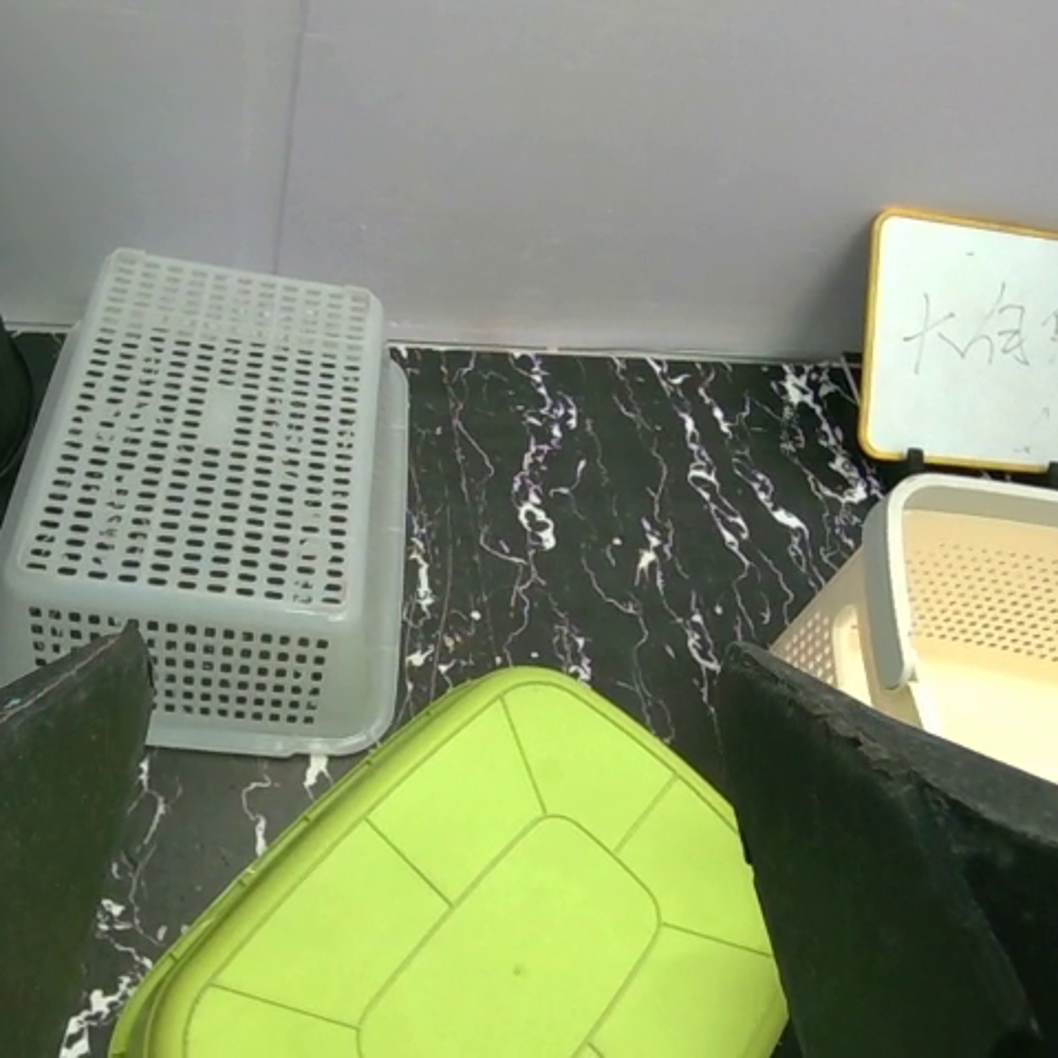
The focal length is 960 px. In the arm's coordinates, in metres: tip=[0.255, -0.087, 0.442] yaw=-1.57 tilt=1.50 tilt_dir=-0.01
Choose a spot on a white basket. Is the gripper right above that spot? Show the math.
White basket: pixel (208, 505)
Going straight down, the gripper lands at: (263, 1019)
Gap right in the image ≈ -0.064 m
Gap up in the image ≈ 0.263 m
Image right, in the arm's axes = (cos(yaw), sin(yaw)) = (cos(-1.57), sin(-1.57)) = (0.001, -1.000)
Image up, in the arm's axes = (-sin(yaw), cos(yaw)) = (1.000, 0.001)
Move = gap right × image right + gap up × image up = -0.064 × (0.001, -1.000) + 0.263 × (1.000, 0.001) = (0.263, 0.064) m
Target = tip + move = (0.255, -0.087) + (0.263, 0.064) = (0.518, -0.023) m
Distance to move = √(0.263² + 0.064²) = 0.271 m
Lined up (within 0.02 m)? 0.271 ≥ 0.02, so no
